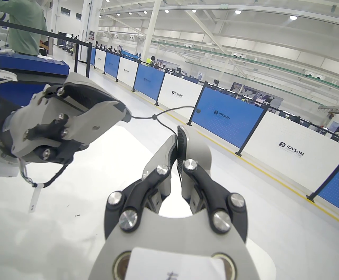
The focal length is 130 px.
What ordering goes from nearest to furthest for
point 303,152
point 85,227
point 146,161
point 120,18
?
1. point 85,227
2. point 146,161
3. point 303,152
4. point 120,18

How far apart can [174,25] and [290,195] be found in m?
6.855

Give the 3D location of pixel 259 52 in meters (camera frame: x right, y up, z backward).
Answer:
(3.057, 2.976, -4.340)

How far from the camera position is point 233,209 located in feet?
0.207

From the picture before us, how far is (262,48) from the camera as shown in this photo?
4.253 metres

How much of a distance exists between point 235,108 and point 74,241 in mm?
3169

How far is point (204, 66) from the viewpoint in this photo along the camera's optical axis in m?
5.172

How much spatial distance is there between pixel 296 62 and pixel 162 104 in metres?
4.592

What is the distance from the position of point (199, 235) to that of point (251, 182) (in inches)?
100.74

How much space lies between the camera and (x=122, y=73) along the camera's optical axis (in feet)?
17.468

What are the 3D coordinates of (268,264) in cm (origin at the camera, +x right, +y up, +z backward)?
(30.2, -41.3, -36.8)

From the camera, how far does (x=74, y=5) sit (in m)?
4.379

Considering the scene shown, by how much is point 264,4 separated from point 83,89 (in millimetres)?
5306

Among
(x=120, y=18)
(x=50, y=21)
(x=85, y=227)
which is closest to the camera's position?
(x=85, y=227)

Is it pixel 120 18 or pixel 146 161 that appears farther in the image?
pixel 120 18

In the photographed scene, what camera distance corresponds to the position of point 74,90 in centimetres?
11.4

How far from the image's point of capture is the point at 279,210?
1.709 metres

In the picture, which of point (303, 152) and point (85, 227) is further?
point (303, 152)

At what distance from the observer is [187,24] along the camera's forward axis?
4.996 metres

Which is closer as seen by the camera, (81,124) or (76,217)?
(81,124)

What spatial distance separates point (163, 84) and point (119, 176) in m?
4.201

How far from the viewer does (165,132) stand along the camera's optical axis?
285.1 centimetres

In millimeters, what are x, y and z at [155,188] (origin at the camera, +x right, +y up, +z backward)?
(-11, -33, -79)
